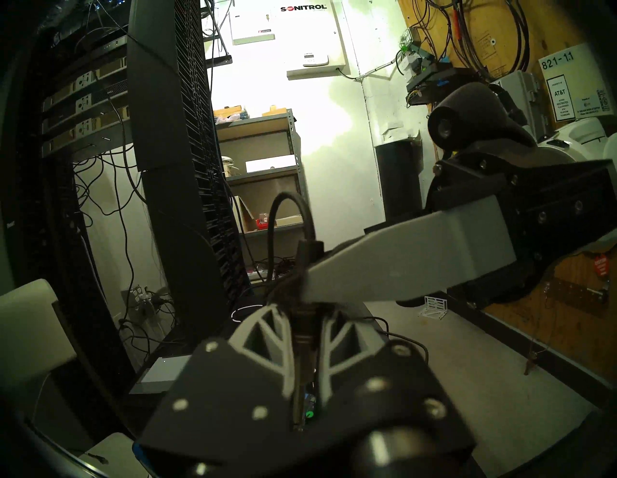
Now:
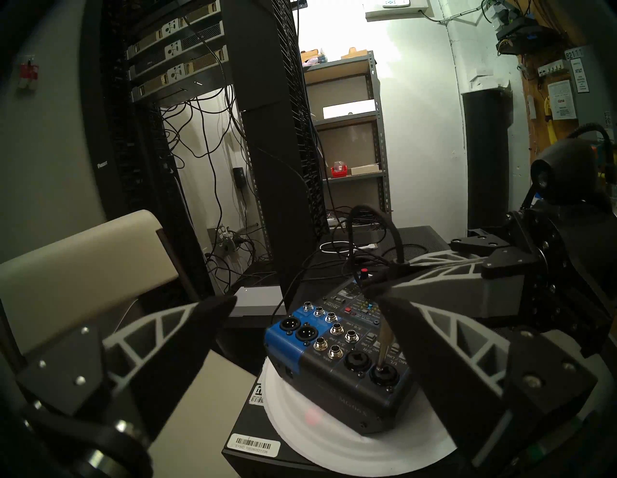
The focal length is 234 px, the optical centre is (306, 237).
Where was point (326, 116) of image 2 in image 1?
[249, 170]
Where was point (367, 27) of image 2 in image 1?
[288, 85]
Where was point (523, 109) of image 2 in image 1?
[432, 156]
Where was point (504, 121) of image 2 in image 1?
[415, 168]
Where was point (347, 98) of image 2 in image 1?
[269, 153]
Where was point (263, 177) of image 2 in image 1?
[165, 241]
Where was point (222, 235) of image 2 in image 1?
[138, 297]
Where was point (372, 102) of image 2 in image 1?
[293, 157]
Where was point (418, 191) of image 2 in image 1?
[343, 238]
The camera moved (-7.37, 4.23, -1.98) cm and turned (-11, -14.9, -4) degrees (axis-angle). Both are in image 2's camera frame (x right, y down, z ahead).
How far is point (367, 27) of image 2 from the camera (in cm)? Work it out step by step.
Same point in image 1: (288, 85)
Lens distortion: too large to triangulate
Depth by eye ≈ 145.4 cm
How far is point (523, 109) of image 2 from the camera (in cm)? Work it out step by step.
Same point in image 1: (432, 156)
Lens distortion: too large to triangulate
Depth by eye ≈ 104.7 cm
